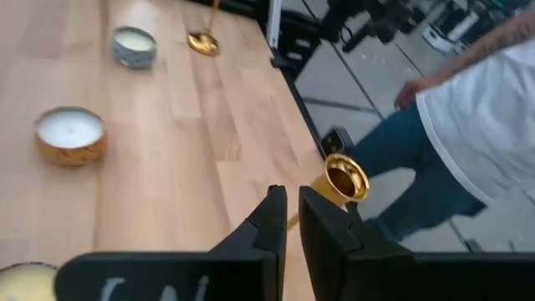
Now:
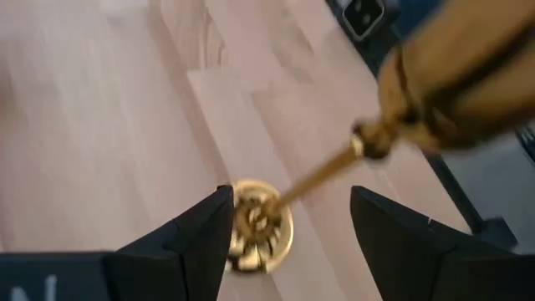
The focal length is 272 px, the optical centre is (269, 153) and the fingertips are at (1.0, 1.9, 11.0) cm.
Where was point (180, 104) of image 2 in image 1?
[209, 181]
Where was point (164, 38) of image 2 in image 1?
[206, 139]
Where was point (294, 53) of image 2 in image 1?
[285, 162]
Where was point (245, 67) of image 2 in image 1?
[252, 165]
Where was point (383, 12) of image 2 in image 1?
[343, 147]
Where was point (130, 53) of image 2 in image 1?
[185, 145]
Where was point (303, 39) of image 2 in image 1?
[293, 155]
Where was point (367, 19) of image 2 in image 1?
[334, 148]
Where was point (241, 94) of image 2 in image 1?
[246, 181]
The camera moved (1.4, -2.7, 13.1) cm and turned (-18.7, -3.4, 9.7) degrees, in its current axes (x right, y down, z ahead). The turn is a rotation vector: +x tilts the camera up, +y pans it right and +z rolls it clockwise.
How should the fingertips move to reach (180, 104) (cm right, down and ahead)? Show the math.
In image 1: (209, 181)
Lens distortion: small
Without the rotation = (209, 181) rotated by (18.7, 3.4, -9.7) degrees = (223, 100)
Shift in x = 223 - 180 = 43 px
Pixels from centre = 223 - 269 = -46 px
Depth = (focal length × move right - pixels from centre × move ahead) / shift = (272 × 1.4 - (-46) × 13.1) / 43 = (380.8 - (-602.6)) / 43 = 983.4 / 43 = 22.9 cm
Right of the camera = (x - centre x) × depth / focal length = (180 - 269) × 22.9 / 272 = -7.5 cm
Down from the camera = (y - centre y) × depth / focal length = (104 - 153) × 22.9 / 272 = -4.1 cm
From the fingertips = (right, down, depth) - fingertips = (-7.5, -4.1, 22.9) - (1.0, 1.9, 11.0) = (-8.5, -6.0, 11.9) cm
Would the fingertips close on that exact spot? no
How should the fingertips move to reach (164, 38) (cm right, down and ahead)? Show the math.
In image 1: (206, 139)
Lens distortion: small
Without the rotation = (206, 139) rotated by (18.7, 3.4, -9.7) degrees = (210, 57)
Shift in x = 210 - 164 = 46 px
Pixels from centre = 210 - 269 = -59 px
Depth = (focal length × move right - pixels from centre × move ahead) / shift = (272 × 1.4 - (-59) × 13.1) / 46 = (380.8 - (-772.9)) / 46 = 1153.7 / 46 = 25.1 cm
Right of the camera ≈ -9.8 cm
Down from the camera ≈ -10.6 cm
From the fingertips = (right, down, depth) - fingertips = (-9.8, -10.6, 25.1) - (1.0, 1.9, 11.0) = (-10.8, -12.5, 14.1) cm
Would the fingertips close on that exact spot? no
